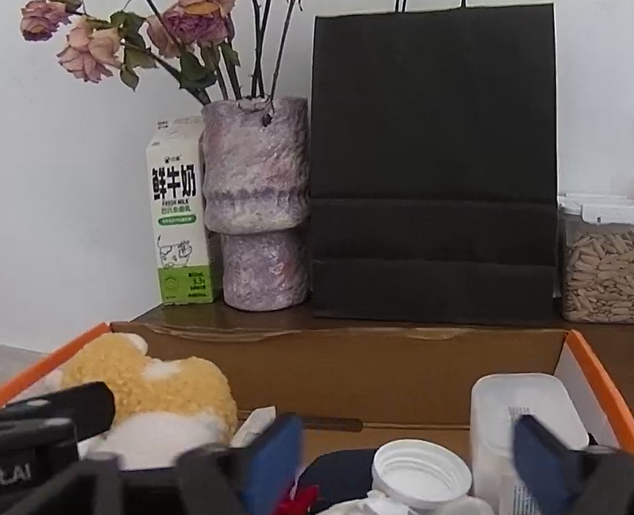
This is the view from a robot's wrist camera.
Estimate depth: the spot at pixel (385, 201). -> 51.7 centimeters
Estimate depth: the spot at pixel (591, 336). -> 44.2 centimeters
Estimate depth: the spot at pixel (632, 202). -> 47.3 centimeters
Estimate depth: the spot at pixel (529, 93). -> 43.9 centimeters
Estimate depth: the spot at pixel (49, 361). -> 29.7 centimeters
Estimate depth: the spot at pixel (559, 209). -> 46.3 centimeters
